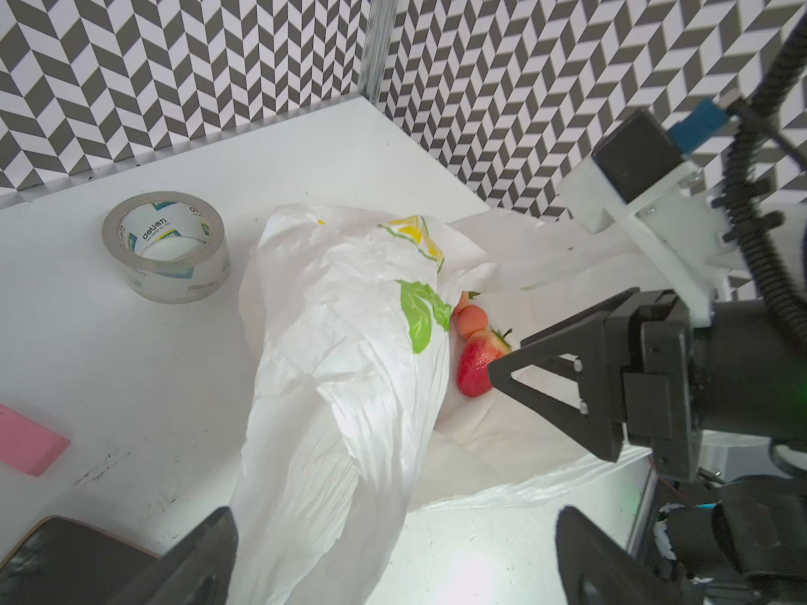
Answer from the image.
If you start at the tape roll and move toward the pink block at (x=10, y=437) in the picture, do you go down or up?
Down.
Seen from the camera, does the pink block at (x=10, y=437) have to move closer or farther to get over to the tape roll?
Farther.
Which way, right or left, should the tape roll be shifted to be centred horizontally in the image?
Right.
